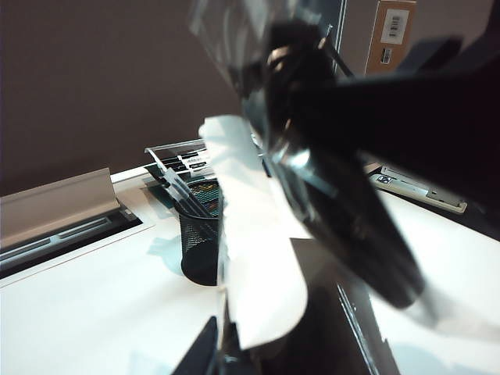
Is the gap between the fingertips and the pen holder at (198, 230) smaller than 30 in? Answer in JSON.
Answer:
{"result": true}
